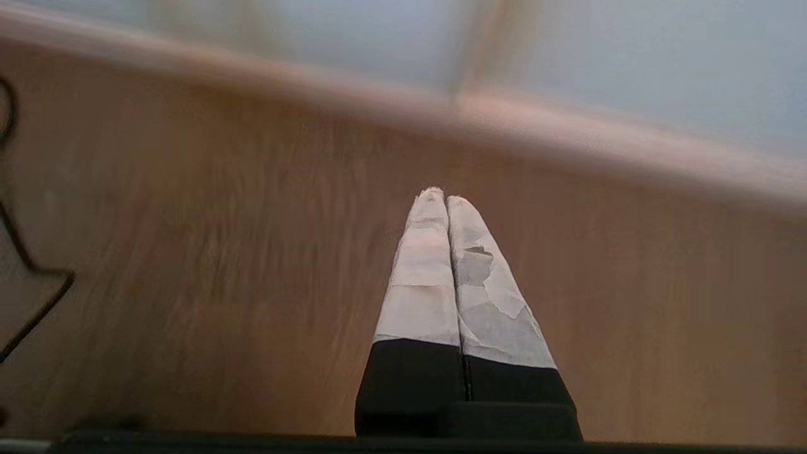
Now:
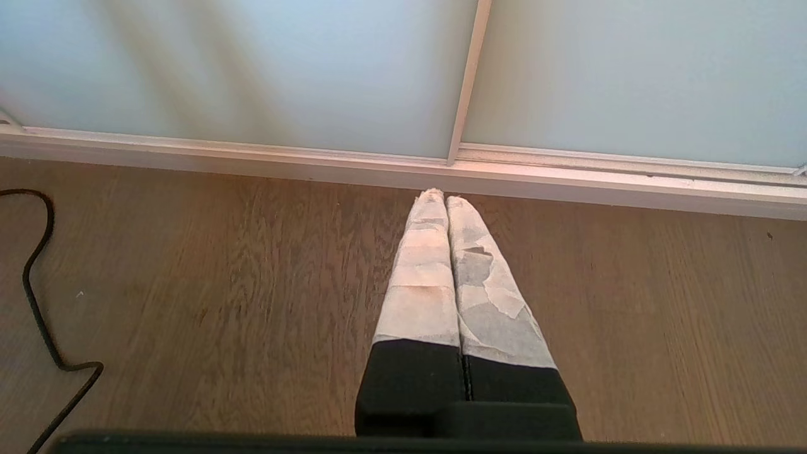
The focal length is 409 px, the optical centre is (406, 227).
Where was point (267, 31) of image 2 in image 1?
out of view
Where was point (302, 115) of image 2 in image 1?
[302, 28]
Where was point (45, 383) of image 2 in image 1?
[14, 283]
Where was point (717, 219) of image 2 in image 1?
[708, 196]
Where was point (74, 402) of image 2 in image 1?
[46, 304]
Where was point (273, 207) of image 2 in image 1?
[261, 125]
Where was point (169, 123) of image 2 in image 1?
[150, 16]
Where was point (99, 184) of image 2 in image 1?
[68, 75]
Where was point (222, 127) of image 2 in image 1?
[210, 28]
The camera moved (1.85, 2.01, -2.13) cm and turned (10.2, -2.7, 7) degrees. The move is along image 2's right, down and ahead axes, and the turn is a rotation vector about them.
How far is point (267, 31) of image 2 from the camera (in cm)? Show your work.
Same point in image 1: out of view, so can't triangulate
Estimated depth ~ 54.2 cm
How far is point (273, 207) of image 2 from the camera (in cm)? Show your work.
Same point in image 1: (261, 125)
Lens distortion: small
Without the rotation = (261, 125) rotated by (-10.2, 2.7, -7) degrees = (279, 217)
Parallax in y = 217 - 207 = 10 px
Pixels from centre = 217 - 227 = -10 px
Depth = (focal length * move down - pixels from centre * move ahead) / parallax = (409 * 2.01 - (-10) * (-2.13)) / 10 = (822.09 - 21.3) / 10 = 800.79 / 10 = 80.1 cm
